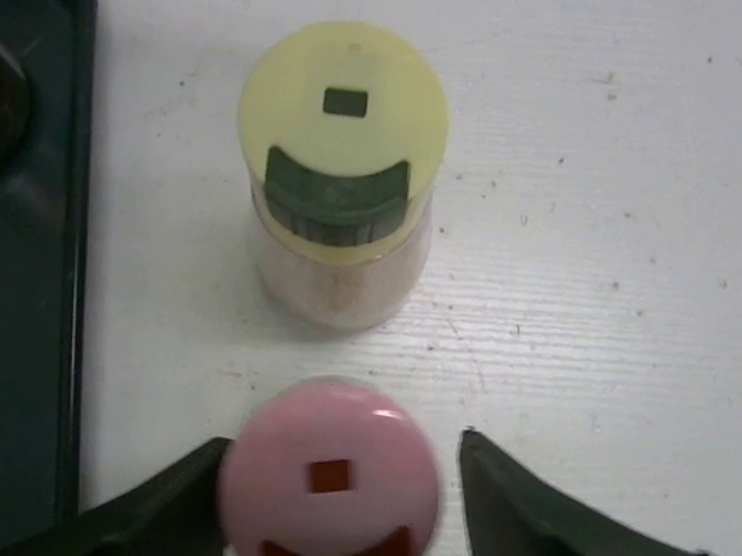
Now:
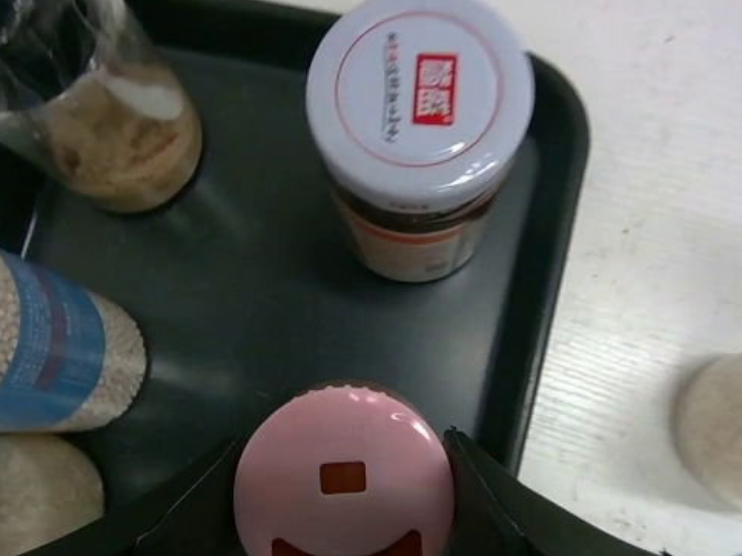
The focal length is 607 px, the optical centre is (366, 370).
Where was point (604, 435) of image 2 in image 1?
[196, 291]
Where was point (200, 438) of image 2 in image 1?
out of view
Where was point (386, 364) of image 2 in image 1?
out of view
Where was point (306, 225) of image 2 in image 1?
out of view
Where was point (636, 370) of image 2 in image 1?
[216, 219]
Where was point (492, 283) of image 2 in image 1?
[51, 163]
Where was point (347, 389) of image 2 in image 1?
moved
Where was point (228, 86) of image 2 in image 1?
out of view
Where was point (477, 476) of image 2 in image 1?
on the gripper
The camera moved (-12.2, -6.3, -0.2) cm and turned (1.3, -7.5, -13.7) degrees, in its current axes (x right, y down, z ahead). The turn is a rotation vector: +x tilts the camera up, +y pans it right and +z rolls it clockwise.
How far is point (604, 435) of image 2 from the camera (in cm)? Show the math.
In image 1: (196, 291)
Lens distortion: small
With the camera's turn undone = (196, 291) rotated by (-1.3, 7.5, 13.7) degrees = (300, 279)
Shift in x = 300 - 604 = -304 px
Pixels from centre = 300 - 366 = -66 px
Depth = (focal length · move right - pixels from centre · move ahead) / shift = (607 · (-12.2) - (-66) · (-0.2)) / (-304) = (-7405.4 - 13.2) / (-304) = -7418.6 / (-304) = 24.4 cm
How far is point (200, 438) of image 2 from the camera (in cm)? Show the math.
In image 1: out of view, so can't triangulate
Estimated depth ≈ 25.1 cm
